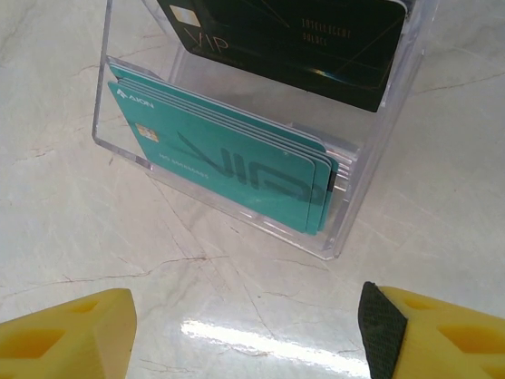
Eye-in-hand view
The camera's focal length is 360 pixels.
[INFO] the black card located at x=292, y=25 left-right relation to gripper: right
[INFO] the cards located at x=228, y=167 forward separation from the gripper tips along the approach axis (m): 0.06
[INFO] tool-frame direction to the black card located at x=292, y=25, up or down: up
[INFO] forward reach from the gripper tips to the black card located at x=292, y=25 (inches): 2
